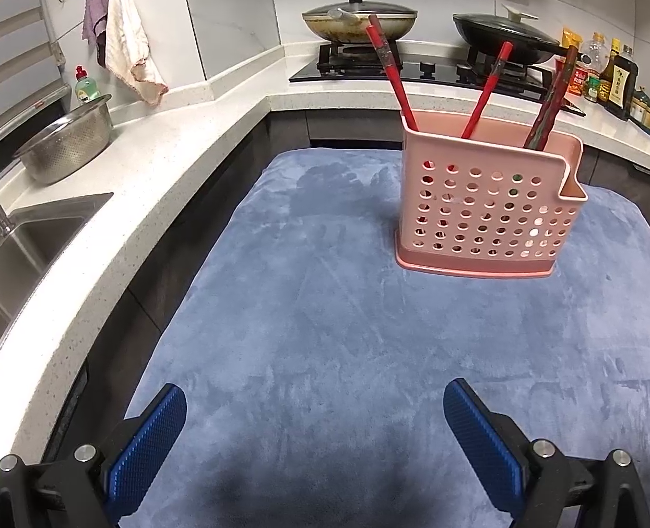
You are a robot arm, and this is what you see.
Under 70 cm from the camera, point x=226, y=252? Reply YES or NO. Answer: YES
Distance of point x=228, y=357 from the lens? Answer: Somewhere near 26.6 cm.
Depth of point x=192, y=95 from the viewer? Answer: 63.4 cm, roughly.
